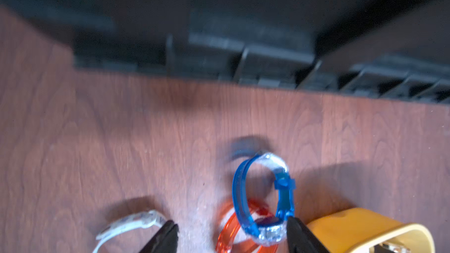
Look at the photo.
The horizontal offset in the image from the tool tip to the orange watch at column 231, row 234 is 0.4 cm left.
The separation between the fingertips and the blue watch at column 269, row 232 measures 7.2 cm.
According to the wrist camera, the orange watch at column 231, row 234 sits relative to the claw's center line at 7.3 cm down.
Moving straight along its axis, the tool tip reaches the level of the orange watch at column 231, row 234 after 3.9 cm.
